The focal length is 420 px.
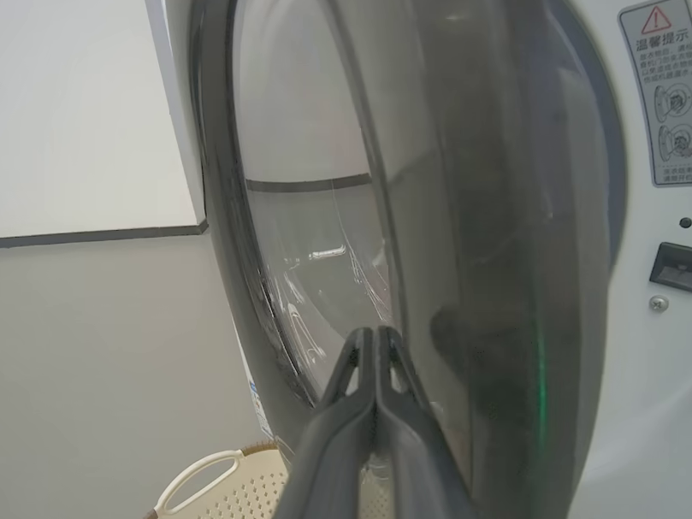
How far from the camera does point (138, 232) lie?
1505 millimetres

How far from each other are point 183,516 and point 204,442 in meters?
0.22

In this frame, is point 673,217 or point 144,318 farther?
point 144,318

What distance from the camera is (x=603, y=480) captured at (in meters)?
0.22

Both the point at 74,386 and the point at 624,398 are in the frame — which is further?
the point at 74,386

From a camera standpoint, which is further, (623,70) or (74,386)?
(74,386)

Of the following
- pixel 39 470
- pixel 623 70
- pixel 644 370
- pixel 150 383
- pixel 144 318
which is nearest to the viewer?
pixel 623 70

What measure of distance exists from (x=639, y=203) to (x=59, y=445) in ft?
2.75

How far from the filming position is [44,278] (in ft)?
3.99

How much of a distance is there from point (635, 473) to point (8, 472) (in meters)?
0.82

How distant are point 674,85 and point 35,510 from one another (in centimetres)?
81.1

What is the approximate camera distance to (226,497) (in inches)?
19.15

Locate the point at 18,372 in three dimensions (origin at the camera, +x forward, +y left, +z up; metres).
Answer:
(0.854, 0.675, -0.233)

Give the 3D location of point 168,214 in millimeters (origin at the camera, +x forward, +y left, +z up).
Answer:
(1456, 610, 156)

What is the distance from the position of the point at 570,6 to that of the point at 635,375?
183mm

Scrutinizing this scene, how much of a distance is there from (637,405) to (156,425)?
27.93 inches

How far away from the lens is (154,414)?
0.72 m

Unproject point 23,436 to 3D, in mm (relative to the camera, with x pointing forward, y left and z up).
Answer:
(691, 542, -298)

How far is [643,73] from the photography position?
16.4 centimetres

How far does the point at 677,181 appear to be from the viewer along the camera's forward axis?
0.17m

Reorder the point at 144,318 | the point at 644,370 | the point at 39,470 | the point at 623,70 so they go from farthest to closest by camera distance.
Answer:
the point at 144,318
the point at 39,470
the point at 644,370
the point at 623,70

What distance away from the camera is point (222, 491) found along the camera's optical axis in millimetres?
482

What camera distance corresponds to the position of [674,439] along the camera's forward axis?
18.8cm
